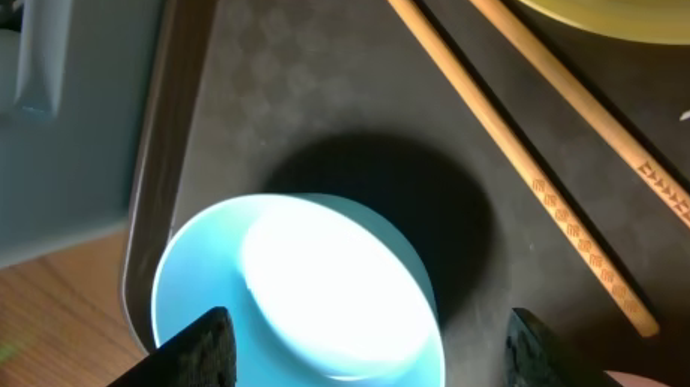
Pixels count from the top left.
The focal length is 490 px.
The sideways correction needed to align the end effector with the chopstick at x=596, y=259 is 8.7 cm to the right.
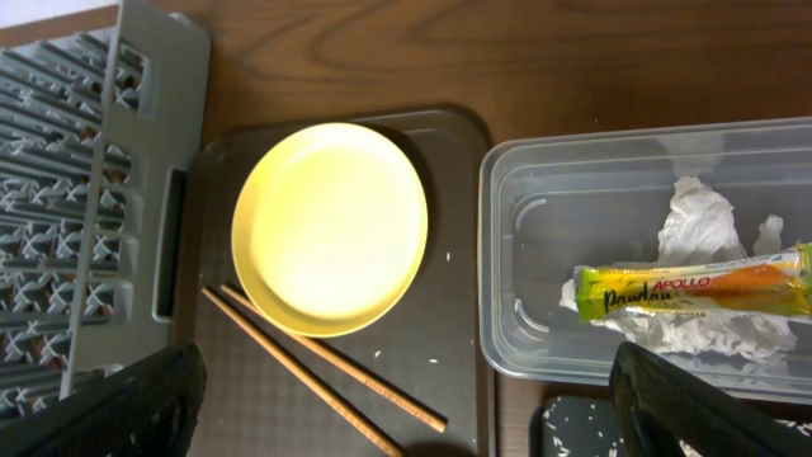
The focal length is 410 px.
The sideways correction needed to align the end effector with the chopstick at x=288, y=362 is 10.2 cm to the left.
